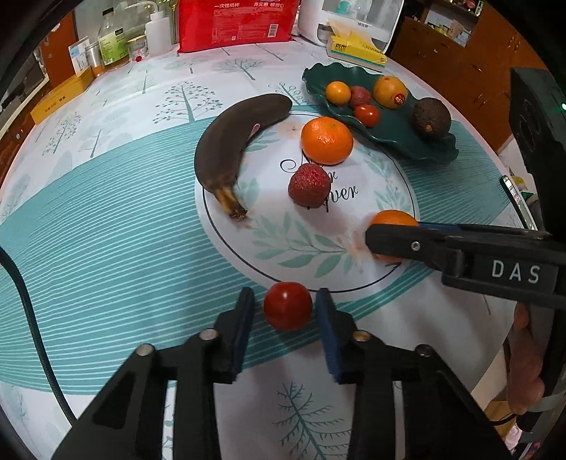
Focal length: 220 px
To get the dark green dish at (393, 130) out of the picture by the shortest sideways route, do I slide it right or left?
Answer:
Right.
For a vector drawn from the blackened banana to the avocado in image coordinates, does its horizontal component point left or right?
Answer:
Right.
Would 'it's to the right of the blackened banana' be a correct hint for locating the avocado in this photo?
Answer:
Yes.
